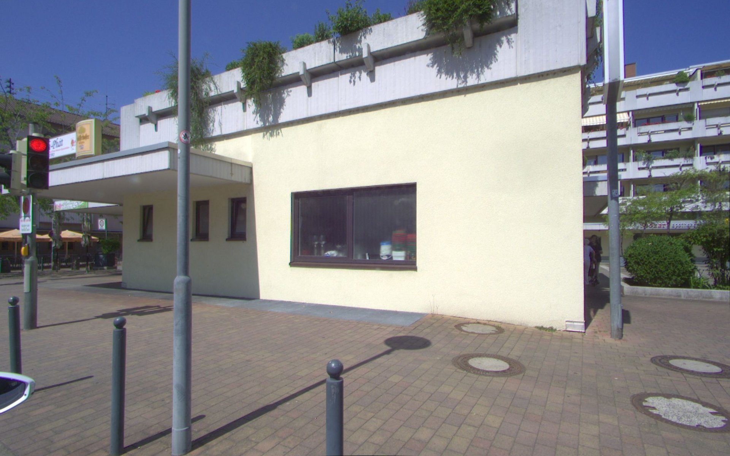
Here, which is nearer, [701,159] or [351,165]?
[351,165]

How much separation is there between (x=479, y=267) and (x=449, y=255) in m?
0.53

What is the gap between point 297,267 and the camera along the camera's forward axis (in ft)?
26.7

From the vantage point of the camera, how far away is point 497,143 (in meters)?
6.23

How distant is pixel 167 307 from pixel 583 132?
26.7 feet

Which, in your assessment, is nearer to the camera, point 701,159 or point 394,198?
point 394,198

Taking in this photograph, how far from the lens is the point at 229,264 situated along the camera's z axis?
915cm

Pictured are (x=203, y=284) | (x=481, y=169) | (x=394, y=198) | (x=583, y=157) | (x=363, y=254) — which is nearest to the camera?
(x=583, y=157)

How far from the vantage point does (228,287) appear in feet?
29.3

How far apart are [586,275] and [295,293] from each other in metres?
5.51

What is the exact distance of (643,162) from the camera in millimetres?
29671

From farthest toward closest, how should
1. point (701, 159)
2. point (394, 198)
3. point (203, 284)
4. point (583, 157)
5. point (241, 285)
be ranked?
point (701, 159)
point (203, 284)
point (241, 285)
point (394, 198)
point (583, 157)

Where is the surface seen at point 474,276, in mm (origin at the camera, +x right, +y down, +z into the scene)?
(1855, 678, 6356)

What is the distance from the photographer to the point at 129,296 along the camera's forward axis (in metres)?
9.14

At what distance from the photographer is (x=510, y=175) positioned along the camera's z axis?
615cm

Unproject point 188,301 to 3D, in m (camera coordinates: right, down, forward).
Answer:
(-3.99, 1.43, 8.41)

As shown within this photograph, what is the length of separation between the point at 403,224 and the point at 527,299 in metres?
2.49

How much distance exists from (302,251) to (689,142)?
35.0 m

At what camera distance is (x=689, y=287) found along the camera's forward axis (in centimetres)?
1012

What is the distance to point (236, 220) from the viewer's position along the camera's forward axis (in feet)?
30.2

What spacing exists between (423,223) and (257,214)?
4.06 meters

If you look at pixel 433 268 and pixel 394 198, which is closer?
pixel 433 268

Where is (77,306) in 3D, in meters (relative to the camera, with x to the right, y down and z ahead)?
(-6.08, 1.44, 7.88)
